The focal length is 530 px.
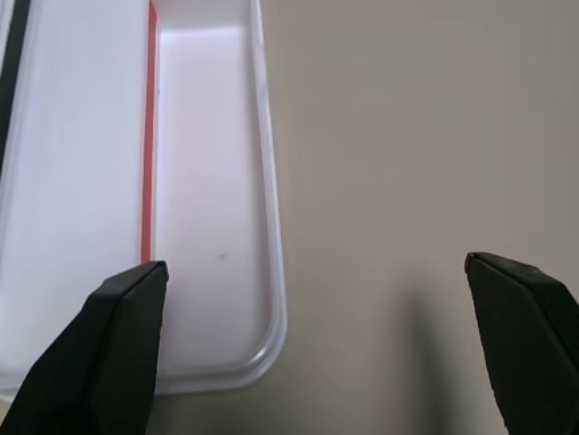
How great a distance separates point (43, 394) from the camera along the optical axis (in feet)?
0.242

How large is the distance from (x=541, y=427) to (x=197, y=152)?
0.120 m

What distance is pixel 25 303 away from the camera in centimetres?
14.4

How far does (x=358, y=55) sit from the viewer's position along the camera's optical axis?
0.192m

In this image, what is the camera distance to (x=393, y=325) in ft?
0.472

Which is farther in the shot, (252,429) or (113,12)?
(113,12)

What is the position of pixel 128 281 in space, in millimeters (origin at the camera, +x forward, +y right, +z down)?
(104, -32, 13)

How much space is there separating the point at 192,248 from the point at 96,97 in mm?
65

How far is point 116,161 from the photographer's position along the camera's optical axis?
16.3 cm

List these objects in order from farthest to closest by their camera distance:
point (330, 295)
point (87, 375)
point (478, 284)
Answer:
point (330, 295) > point (478, 284) > point (87, 375)

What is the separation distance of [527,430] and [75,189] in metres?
0.136

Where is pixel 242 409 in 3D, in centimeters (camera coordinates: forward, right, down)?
(13.2, -1.2, 5.0)

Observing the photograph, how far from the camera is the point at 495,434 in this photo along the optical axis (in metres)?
0.131

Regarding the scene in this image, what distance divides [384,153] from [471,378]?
0.074 meters

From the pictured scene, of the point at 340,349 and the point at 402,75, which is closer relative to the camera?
the point at 340,349

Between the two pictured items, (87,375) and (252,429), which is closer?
(87,375)

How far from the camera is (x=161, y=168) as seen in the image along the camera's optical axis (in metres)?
0.162

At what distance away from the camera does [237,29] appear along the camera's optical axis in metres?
0.190

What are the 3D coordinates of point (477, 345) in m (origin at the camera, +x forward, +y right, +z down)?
(0.143, 0.052, 0.035)

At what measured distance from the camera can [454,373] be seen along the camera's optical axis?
139 mm

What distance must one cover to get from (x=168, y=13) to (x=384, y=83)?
3.21 inches

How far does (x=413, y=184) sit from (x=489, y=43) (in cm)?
7.2

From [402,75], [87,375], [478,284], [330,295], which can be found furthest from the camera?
[402,75]
